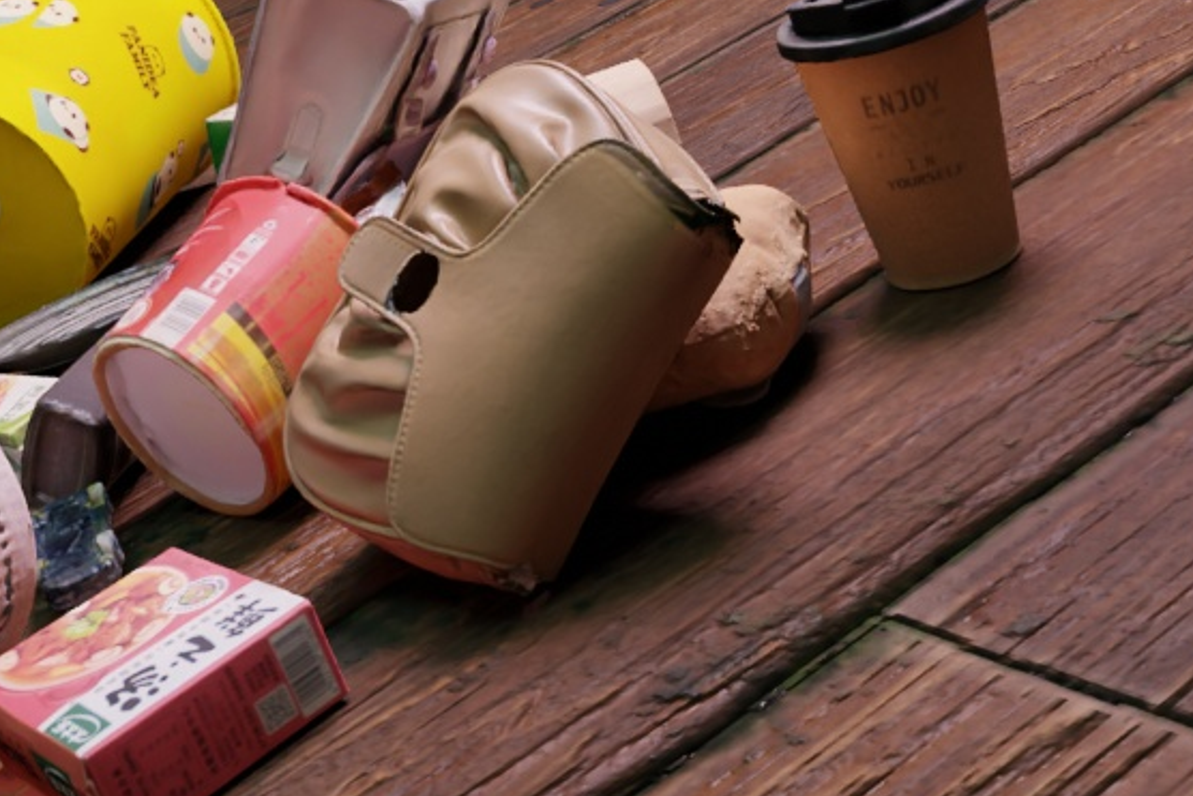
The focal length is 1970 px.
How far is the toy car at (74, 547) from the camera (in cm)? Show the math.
Endpoints: (81, 489), (80, 604)
Real span: about 5.3 cm
Span in pixels = sqrt((81 - 80)^2 + (604 - 489)^2) = 115 px
Depth = focal length * real span / span in pixels = 1970 * 5.3 / 115 = 90.8 cm
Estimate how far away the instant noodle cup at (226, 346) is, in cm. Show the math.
Endpoints: (266, 175), (181, 495)
Real span: about 15.6 cm
Span in pixels = sqrt((266 - 181)^2 + (495 - 175)^2) = 331 px
Depth = focal length * real span / span in pixels = 1970 * 15.6 / 331 = 92.8 cm
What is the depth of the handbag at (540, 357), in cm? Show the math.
Endpoints: (624, 101), (375, 546)
Real span: about 20.1 cm
Span in pixels = sqrt((624 - 375)^2 + (546 - 101)^2) = 510 px
Depth = focal length * real span / span in pixels = 1970 * 20.1 / 510 = 77.6 cm
